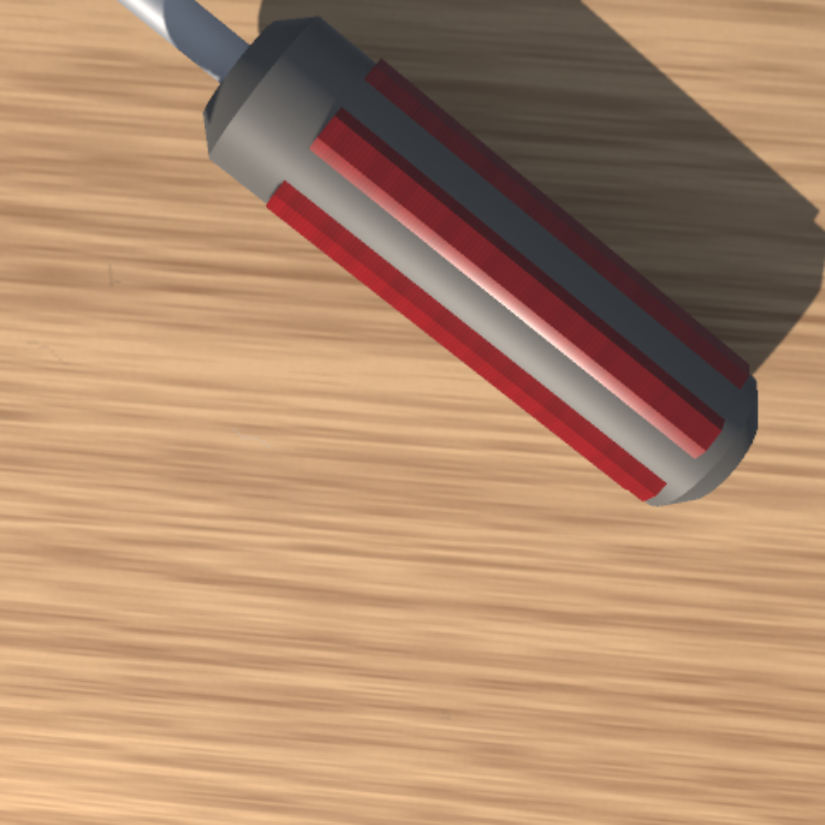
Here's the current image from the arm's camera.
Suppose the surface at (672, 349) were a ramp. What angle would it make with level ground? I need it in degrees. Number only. 55
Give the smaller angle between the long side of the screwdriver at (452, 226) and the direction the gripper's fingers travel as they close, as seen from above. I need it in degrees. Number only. 39
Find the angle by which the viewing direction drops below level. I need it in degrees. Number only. 64
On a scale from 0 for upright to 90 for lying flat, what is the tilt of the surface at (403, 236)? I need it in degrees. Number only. 88
